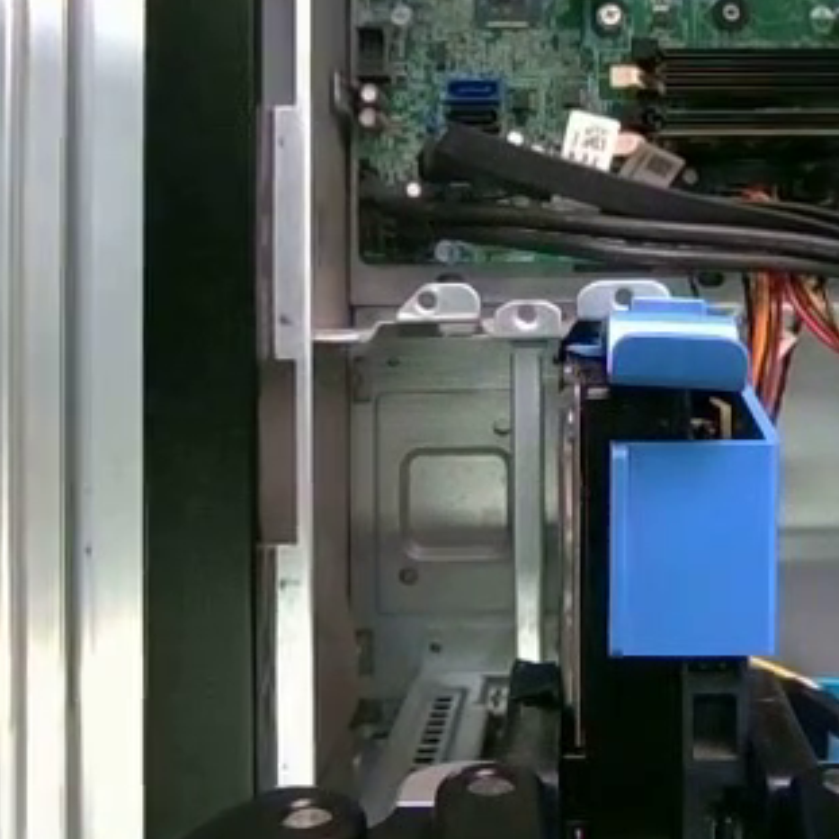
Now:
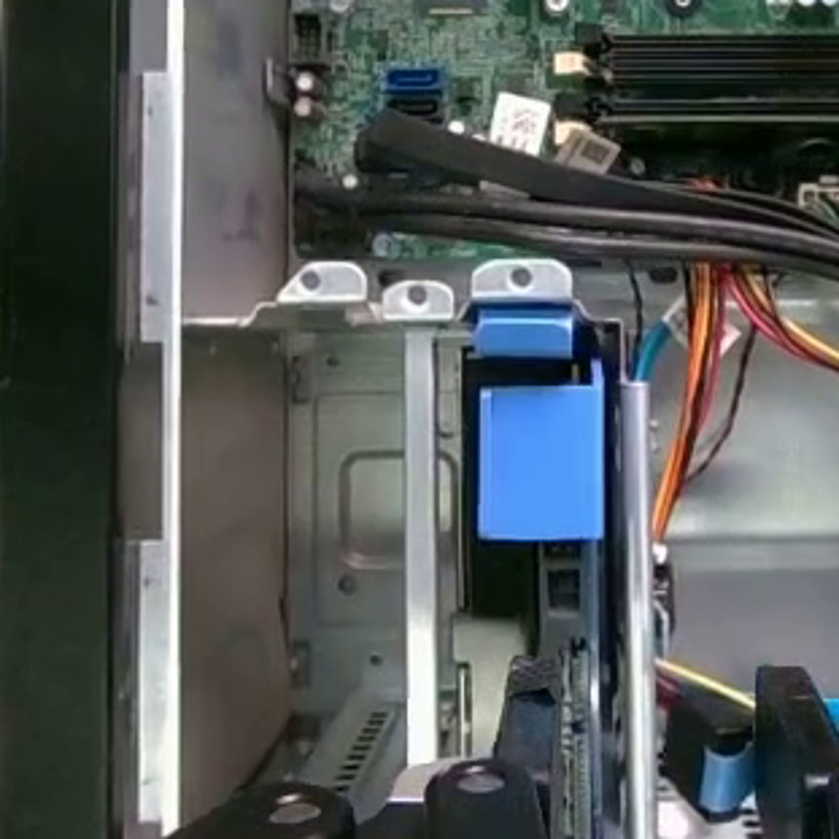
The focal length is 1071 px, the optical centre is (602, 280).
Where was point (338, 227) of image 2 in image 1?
[405, 236]
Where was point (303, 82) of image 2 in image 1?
[367, 93]
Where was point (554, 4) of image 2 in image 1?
[607, 17]
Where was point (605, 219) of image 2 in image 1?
[673, 232]
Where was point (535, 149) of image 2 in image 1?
[605, 165]
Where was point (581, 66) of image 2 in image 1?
[636, 79]
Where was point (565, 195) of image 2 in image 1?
[635, 209]
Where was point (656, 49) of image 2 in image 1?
[708, 63]
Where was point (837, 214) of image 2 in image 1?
out of view
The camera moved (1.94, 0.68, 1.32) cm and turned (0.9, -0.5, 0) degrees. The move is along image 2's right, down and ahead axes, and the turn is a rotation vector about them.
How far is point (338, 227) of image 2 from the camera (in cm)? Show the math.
In image 1: (405, 236)
Lens distortion: small
With the camera's turn undone = (405, 236) rotated by (-0.9, 0.5, 0) degrees = (415, 253)
Disparity in x = 415 − 338 = 77 px
Pixels from centre = 415 − 602 = -187 px
Depth = (focal length × move right − pixels from centre × move ahead) ÷ disparity = (1071 × 1.94 − (-187) × 1.32) ÷ 77 = (2077.74 − (-246.84)) ÷ 77 = 2324.58 ÷ 77 = 30.2 cm
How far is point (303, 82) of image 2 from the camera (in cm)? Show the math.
In image 1: (367, 93)
Lens distortion: small
With the camera's turn undone = (367, 93) rotated by (-0.9, 0.5, 0) degrees = (377, 111)
Disparity in x = 377 − 303 = 74 px
Pixels from centre = 377 − 602 = -225 px
Depth = (focal length × move right − pixels from centre × move ahead) ÷ disparity = (1071 × 1.94 − (-225) × 1.32) ÷ 74 = (2077.74 − (-297)) ÷ 74 = 2374.74 ÷ 74 = 32.1 cm
